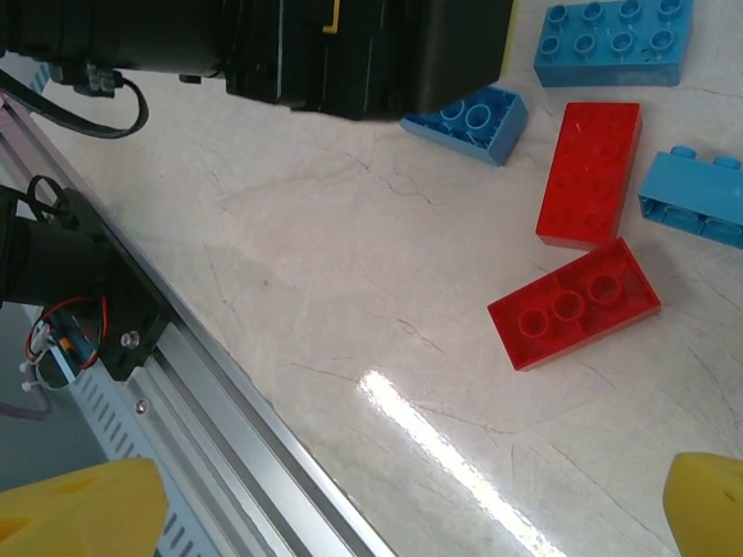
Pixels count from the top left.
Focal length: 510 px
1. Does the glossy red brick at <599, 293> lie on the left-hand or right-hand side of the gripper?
right
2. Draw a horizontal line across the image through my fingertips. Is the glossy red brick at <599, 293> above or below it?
above
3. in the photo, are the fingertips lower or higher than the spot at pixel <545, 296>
lower
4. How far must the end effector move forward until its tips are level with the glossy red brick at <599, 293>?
around 11.9 cm
